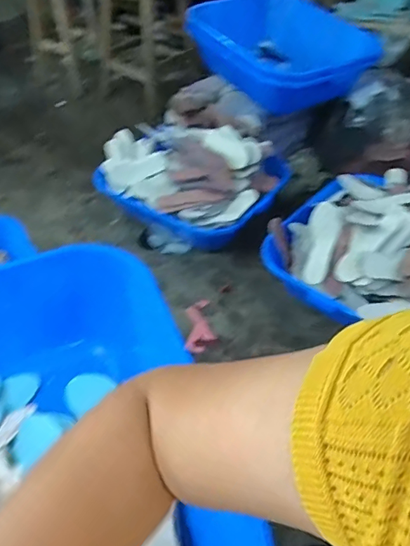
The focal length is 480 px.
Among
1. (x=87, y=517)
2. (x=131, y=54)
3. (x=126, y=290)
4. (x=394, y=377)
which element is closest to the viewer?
(x=394, y=377)

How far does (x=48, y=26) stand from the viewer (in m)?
2.390

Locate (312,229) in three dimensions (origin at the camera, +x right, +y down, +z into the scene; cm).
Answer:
(31.6, -12.7, 140.2)

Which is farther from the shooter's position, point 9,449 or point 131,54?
point 131,54

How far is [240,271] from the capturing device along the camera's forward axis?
1.525 m

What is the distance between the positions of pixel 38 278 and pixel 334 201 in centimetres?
97.9

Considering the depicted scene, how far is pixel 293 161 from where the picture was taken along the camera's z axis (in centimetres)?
188.6

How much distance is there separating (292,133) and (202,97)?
1.392 ft

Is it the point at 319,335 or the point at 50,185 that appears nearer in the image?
the point at 319,335

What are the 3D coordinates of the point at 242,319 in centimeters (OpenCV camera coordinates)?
(11.5, 14.5, 148.0)

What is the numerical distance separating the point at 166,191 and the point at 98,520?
4.530ft

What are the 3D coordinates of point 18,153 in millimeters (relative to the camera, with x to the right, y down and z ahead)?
(-894, -571, 2251)

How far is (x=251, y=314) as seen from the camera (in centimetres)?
148.2

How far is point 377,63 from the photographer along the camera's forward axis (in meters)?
1.571

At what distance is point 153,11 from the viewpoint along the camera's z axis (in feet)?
7.637

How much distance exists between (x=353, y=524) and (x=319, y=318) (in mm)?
1322

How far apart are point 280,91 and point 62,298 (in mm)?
1265

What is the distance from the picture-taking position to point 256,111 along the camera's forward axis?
1707mm

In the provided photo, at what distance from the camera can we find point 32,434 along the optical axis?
0.669 meters

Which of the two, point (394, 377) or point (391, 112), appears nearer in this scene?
point (394, 377)

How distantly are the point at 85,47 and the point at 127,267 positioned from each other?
2.194 m

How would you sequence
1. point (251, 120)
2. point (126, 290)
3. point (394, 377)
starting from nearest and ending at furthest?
point (394, 377)
point (126, 290)
point (251, 120)

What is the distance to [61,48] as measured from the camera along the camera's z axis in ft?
7.814
